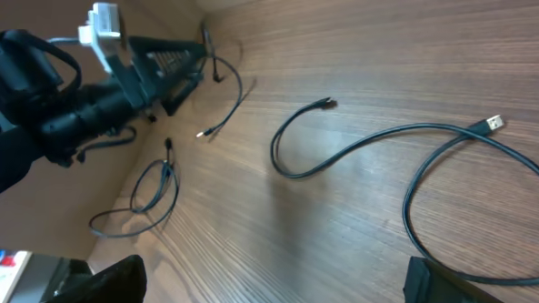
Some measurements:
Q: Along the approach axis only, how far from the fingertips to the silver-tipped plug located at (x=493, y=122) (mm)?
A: 224 mm in the pointing direction.
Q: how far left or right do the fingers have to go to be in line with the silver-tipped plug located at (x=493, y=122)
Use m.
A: 0.219 m to the right.
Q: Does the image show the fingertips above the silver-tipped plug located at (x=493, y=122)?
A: No.
